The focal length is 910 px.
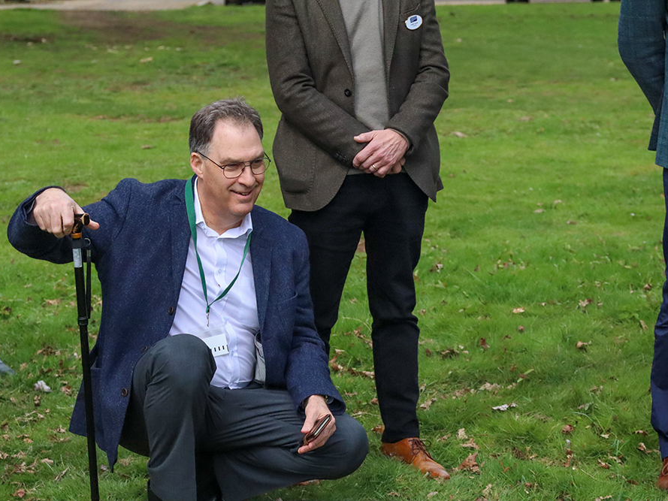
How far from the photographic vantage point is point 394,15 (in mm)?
3939

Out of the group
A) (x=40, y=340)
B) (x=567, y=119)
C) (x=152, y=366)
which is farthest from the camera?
(x=567, y=119)

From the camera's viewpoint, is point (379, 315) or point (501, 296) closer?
point (379, 315)

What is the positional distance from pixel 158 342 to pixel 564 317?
11.7ft

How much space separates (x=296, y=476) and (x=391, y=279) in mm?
1039

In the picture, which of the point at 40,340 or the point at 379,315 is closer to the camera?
the point at 379,315

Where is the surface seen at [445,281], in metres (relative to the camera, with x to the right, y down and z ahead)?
(0.86, 0.24, 6.99)

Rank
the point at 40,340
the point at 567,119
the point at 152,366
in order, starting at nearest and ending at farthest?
the point at 152,366, the point at 40,340, the point at 567,119

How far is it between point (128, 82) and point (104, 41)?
5677 mm

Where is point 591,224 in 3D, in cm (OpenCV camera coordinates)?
(245, -24, 859)

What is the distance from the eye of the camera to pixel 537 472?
406 centimetres

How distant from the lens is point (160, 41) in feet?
74.4

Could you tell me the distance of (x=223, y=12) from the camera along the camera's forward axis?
2945cm

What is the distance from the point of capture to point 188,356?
126 inches

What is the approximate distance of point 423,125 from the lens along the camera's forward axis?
3.98 meters

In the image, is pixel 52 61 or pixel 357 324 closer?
pixel 357 324

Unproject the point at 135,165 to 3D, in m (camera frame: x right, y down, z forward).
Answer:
(-2.43, -1.04, 11.12)

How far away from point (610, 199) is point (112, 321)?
728 cm

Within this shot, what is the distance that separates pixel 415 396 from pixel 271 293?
3.56 ft

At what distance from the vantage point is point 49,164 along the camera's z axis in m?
11.1

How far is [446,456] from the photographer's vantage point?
433cm

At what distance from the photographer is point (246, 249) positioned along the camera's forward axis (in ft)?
11.5

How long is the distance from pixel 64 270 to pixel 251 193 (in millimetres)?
4385
